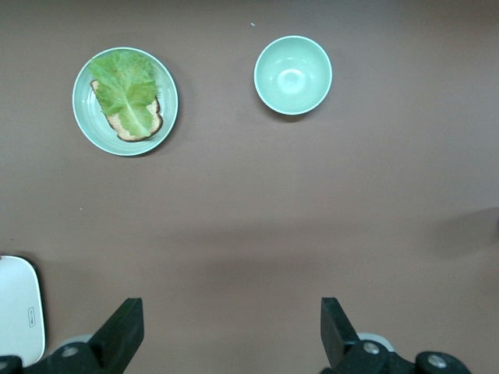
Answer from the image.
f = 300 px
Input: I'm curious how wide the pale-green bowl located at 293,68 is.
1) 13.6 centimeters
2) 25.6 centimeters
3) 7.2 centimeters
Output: 1
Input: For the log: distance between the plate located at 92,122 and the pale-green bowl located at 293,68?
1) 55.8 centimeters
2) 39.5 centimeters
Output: 2
